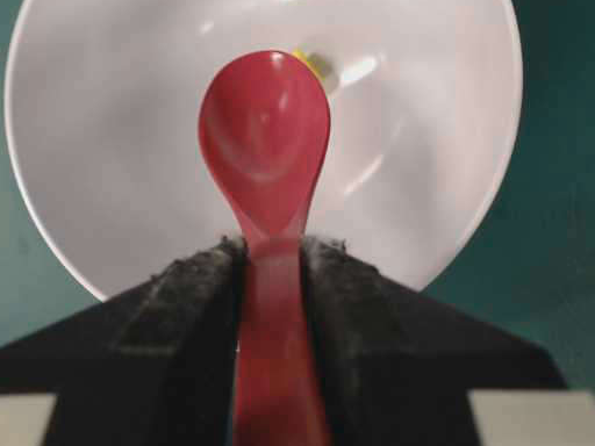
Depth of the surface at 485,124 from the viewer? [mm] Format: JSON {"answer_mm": 205}
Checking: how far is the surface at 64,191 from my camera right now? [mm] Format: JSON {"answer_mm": 217}
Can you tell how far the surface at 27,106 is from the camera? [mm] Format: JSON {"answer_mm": 216}
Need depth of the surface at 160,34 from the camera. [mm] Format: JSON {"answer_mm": 246}
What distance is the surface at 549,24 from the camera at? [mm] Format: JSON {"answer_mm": 241}
